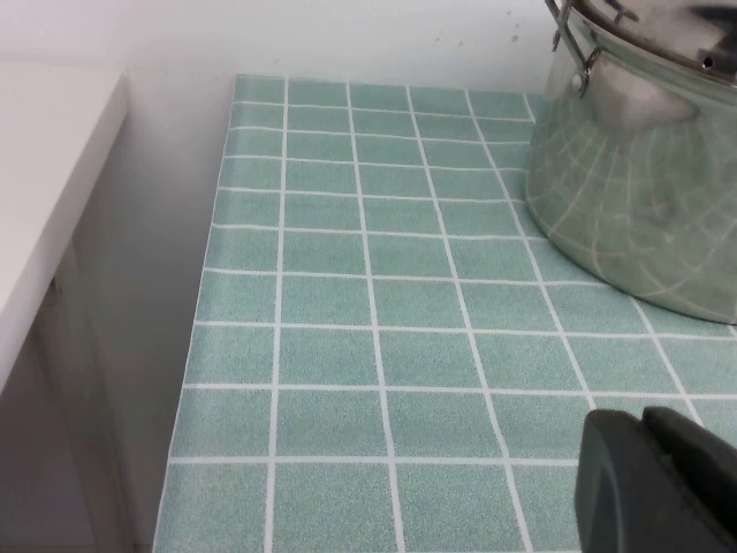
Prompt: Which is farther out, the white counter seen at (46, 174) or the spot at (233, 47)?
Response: the spot at (233, 47)

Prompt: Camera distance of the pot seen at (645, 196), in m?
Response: 0.350 meters

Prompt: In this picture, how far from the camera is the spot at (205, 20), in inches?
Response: 20.6 inches

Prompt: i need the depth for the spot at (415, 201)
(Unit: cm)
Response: 43.4 centimeters

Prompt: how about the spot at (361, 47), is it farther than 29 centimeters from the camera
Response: yes

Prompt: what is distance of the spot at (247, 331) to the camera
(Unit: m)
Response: 0.332 meters

